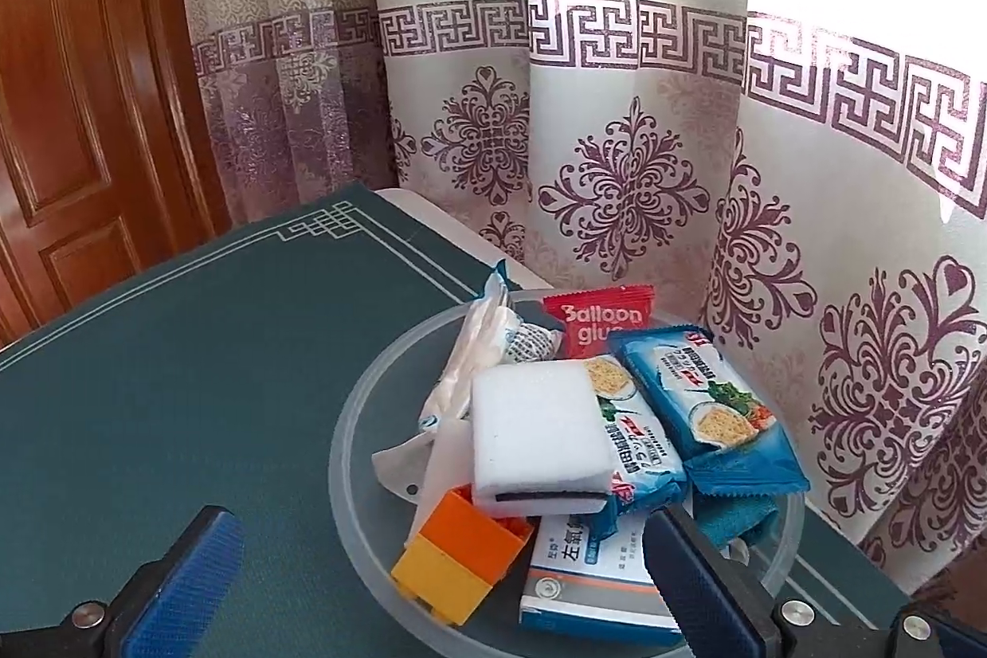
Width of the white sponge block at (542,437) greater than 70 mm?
Nope.
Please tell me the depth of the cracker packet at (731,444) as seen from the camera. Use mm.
165 mm.
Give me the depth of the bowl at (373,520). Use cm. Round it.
19 cm.
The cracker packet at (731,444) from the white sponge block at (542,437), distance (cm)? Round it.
8 cm.
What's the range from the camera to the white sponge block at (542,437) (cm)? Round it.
15 cm.
